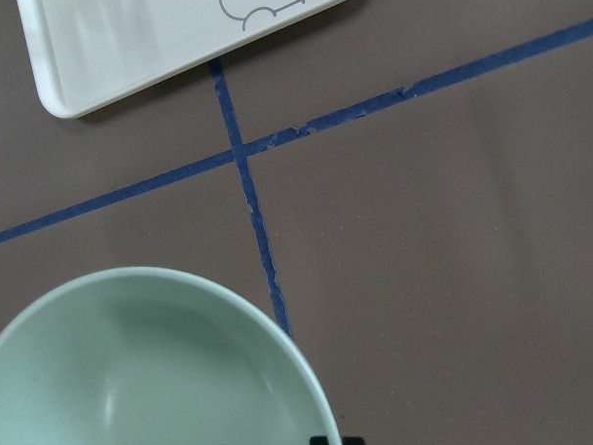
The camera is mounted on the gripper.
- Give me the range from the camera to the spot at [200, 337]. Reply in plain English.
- Along the camera's viewing axis, the spot at [200, 337] is 189 mm out.
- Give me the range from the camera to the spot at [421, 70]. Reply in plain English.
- Along the camera's viewing axis, the spot at [421, 70] is 309 mm out.
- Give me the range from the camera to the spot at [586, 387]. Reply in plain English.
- Along the camera's viewing axis, the spot at [586, 387] is 284 mm out.
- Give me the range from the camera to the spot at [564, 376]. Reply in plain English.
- Along the camera's viewing axis, the spot at [564, 376] is 288 mm out.
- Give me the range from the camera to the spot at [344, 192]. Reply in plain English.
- Along the camera's viewing axis, the spot at [344, 192] is 330 mm out.
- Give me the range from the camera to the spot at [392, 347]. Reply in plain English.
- Along the camera's viewing axis, the spot at [392, 347] is 323 mm out.
